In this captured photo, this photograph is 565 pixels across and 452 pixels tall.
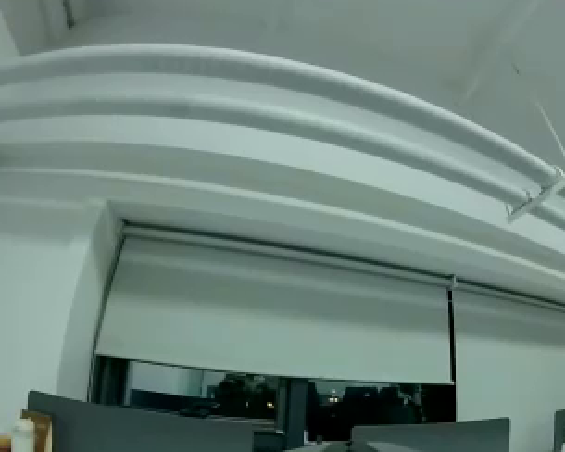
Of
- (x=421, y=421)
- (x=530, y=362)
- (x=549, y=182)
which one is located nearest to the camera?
(x=549, y=182)

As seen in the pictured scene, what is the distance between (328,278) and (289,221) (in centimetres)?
34.5

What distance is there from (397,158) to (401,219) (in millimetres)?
368

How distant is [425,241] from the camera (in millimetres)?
1239

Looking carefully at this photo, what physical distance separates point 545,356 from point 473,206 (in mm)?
1192

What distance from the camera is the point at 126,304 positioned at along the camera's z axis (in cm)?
117.5

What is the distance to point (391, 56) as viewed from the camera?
1764mm

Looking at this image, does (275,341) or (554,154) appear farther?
(554,154)

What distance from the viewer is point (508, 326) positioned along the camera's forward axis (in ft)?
4.156

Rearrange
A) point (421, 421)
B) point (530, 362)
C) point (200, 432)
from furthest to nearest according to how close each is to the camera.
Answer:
point (530, 362), point (421, 421), point (200, 432)

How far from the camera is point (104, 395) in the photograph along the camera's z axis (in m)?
1.005

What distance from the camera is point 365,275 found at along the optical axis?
1.347 m

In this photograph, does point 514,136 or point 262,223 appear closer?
point 262,223

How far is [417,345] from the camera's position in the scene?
3.860 ft

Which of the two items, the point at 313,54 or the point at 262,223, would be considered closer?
the point at 262,223

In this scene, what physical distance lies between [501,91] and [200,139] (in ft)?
6.619

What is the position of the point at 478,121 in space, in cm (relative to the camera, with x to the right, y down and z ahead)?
(145.0, -91.6, 189.2)

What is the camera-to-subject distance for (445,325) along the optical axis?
124.5 centimetres

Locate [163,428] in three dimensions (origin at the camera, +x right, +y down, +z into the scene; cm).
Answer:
(-40.1, 58.6, 70.4)

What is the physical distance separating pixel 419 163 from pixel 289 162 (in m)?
0.528

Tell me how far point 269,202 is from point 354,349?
2.489 feet

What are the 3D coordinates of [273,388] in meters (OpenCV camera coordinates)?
(-0.068, 0.723, 1.133)

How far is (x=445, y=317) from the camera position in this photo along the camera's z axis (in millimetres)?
1267
